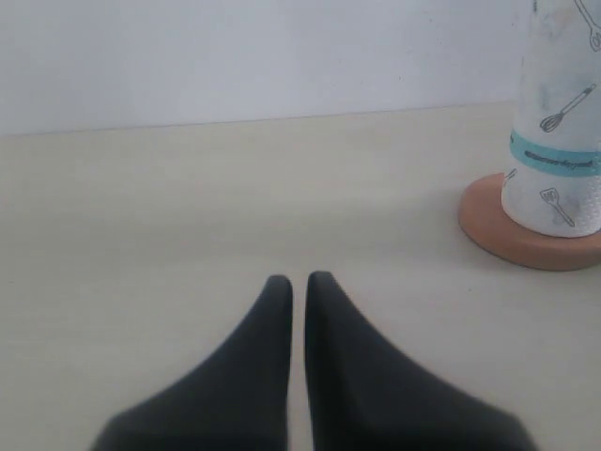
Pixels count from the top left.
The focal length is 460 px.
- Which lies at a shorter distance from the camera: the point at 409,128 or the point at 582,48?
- the point at 582,48
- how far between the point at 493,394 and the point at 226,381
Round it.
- about 27 centimetres
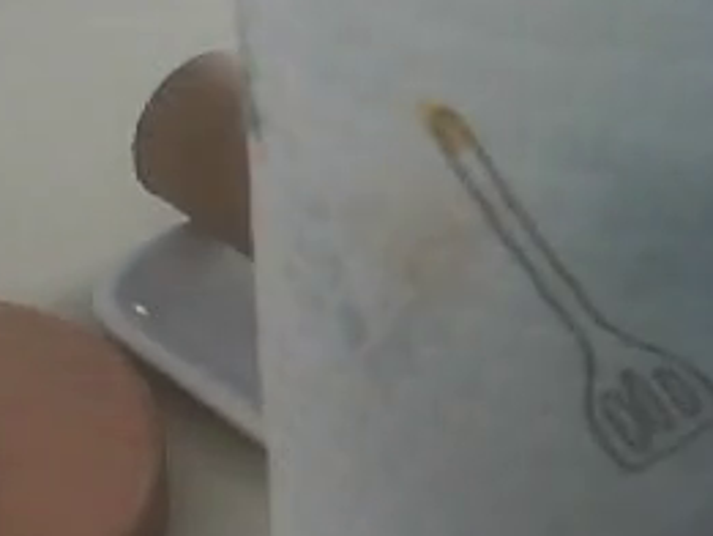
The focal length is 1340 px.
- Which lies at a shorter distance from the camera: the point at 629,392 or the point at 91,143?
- the point at 629,392
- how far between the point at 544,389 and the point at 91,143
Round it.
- about 37 centimetres
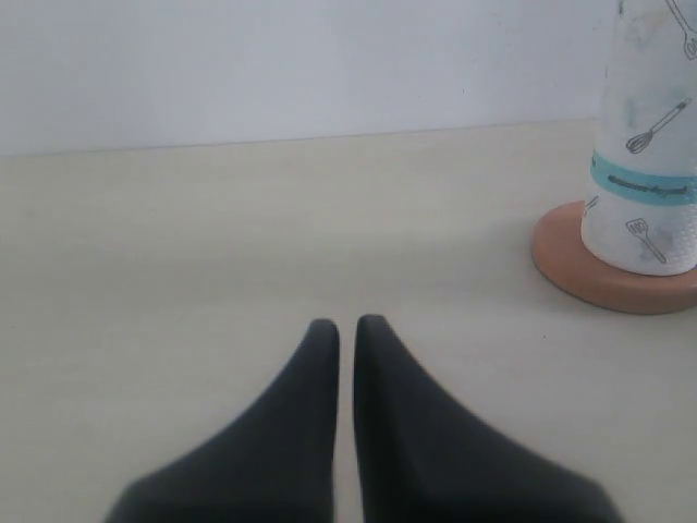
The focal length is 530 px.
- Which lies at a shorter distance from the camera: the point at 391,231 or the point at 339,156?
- the point at 391,231
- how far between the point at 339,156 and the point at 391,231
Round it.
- about 18 centimetres
